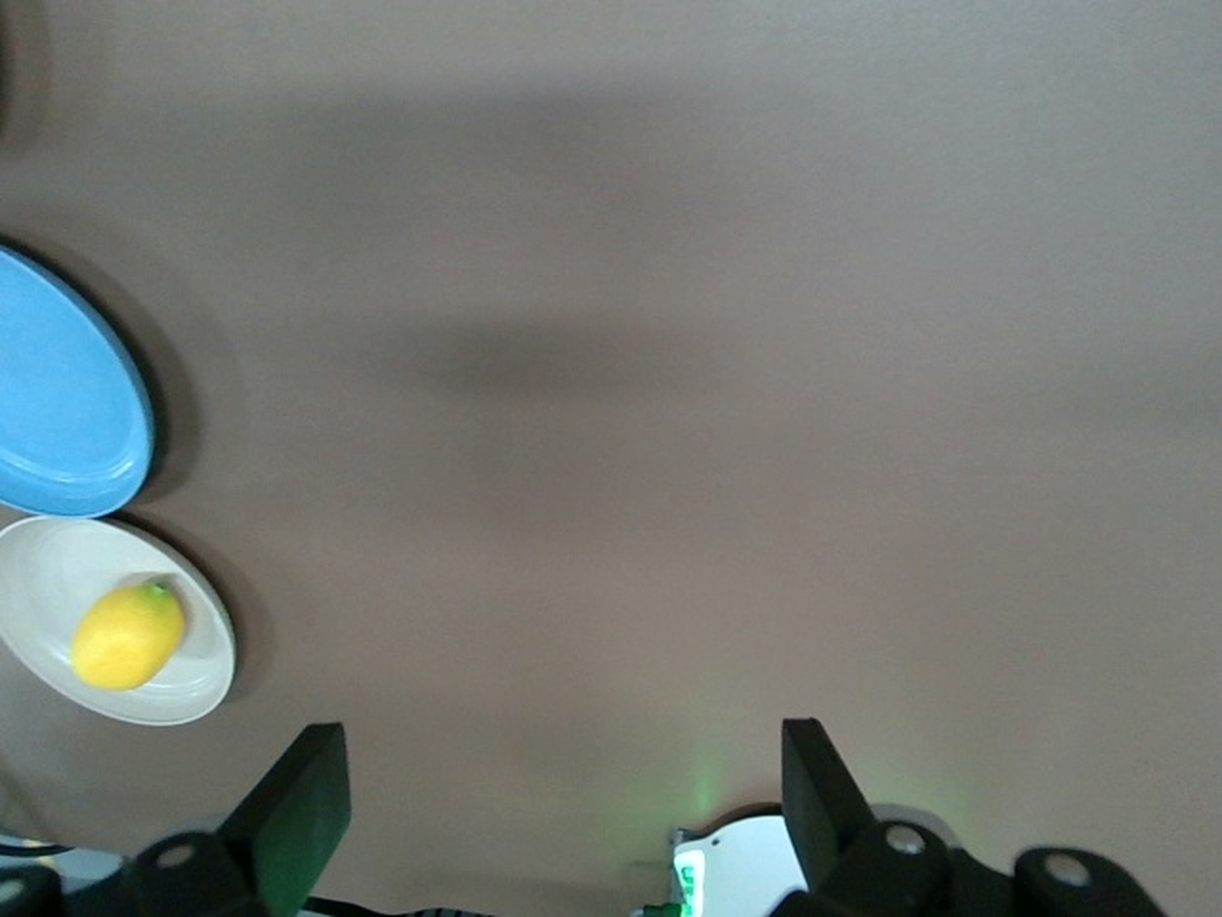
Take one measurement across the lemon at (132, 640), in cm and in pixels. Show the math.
Actual span ≈ 6.4 cm
Opposite edges: (95, 603), (160, 668)
Span in the image = √((160 − 95)² + (668 − 603)²) = 92 px
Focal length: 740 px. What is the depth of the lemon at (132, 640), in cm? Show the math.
Depth = focal length × actual span ÷ span in the image = 740 × 6.4 ÷ 92 = 51.5 cm
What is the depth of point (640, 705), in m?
0.537
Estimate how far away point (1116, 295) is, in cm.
33.9
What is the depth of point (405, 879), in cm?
72.6
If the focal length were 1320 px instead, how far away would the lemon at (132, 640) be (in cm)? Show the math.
Depth = focal length × actual span ÷ span in the image = 1320 × 6.4 ÷ 92 = 91.8 cm
